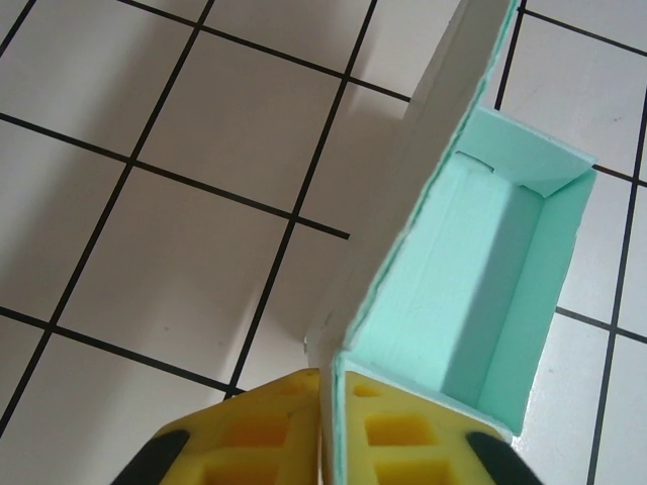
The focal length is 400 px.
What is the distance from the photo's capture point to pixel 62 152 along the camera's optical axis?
0.229 meters

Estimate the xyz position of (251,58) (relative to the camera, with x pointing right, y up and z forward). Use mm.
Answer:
(-45, 119, 253)

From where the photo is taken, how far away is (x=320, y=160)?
0.242 meters

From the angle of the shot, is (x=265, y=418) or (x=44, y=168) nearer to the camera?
(x=265, y=418)

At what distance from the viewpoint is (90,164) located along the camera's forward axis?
0.229 meters

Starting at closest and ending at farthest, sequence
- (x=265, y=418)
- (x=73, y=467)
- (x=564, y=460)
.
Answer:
1. (x=265, y=418)
2. (x=73, y=467)
3. (x=564, y=460)

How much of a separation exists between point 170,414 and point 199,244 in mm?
91

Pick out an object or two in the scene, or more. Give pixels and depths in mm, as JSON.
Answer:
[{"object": "box", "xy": [475, 294], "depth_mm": 228}]

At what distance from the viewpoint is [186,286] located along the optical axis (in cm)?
21.9

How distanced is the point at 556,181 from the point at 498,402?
12.9 cm

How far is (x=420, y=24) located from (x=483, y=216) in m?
0.140

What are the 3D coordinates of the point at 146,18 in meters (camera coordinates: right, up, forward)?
(-0.112, 0.144, 0.252)

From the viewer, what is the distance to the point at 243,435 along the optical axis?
0.068 m

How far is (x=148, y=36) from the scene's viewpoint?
9.83 inches

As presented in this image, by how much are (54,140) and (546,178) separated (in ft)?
0.939

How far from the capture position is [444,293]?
226 mm

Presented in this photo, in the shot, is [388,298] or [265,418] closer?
[265,418]

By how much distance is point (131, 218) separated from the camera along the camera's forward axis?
22.4 cm
